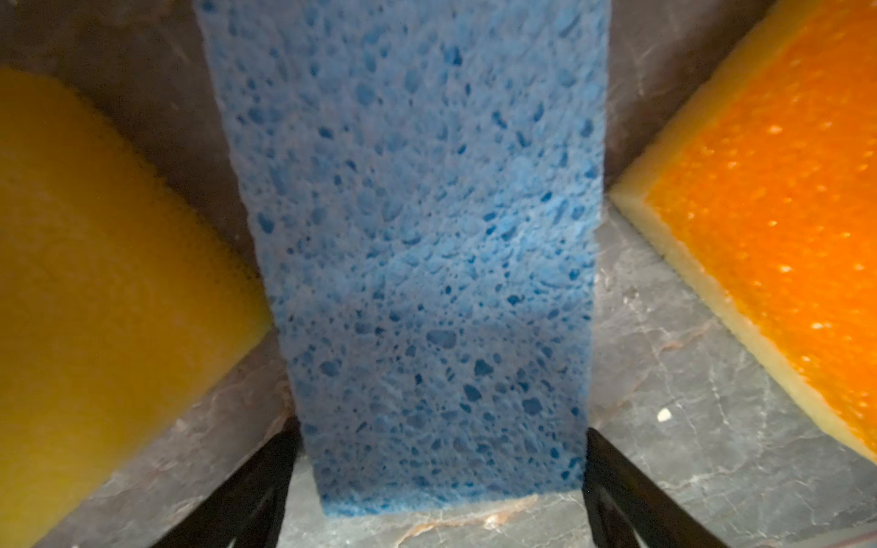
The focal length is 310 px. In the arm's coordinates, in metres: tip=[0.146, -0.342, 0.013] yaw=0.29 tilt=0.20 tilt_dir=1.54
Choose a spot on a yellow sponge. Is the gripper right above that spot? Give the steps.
Yellow sponge: at (95, 284)
Going straight down, the gripper lands at: (435, 446)
Error right in the picture ≈ -0.061 m
Error up in the picture ≈ 0.058 m
Picture right, in the arm's axes = (cos(yaw), sin(yaw)) = (cos(0.29), sin(0.29)) = (0.958, 0.286)
Picture up, in the arm's axes = (-sin(yaw), cos(yaw)) = (-0.286, 0.958)
Move = error right × picture right + error up × picture up = -0.061 × (0.958, 0.286) + 0.058 × (-0.286, 0.958) = (-0.075, 0.038) m
Target = tip + move = (0.146, -0.342) + (-0.075, 0.038) = (0.071, -0.304) m
Length of the move = √((-0.075)² + 0.038²) = 0.084 m
Lined up (within 0.02 m)? 0.084 ≥ 0.02, so no
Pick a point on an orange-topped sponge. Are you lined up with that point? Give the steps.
Orange-topped sponge: at (768, 213)
Going straight down, the gripper lands at: (435, 446)
Error right in the picture ≈ 0.066 m
Error up in the picture ≈ 0.068 m
Picture right, in the arm's axes = (cos(yaw), sin(yaw)) = (cos(0.29), sin(0.29)) = (0.958, 0.286)
Picture up, in the arm's axes = (-sin(yaw), cos(yaw)) = (-0.286, 0.958)
Move = error right × picture right + error up × picture up = 0.066 × (0.958, 0.286) + 0.068 × (-0.286, 0.958) = (0.044, 0.084) m
Target = tip + move = (0.146, -0.342) + (0.044, 0.084) = (0.190, -0.258) m
Length of the move = √(0.044² + 0.084²) = 0.095 m
Lined up (within 0.02 m)? 0.095 ≥ 0.02, so no
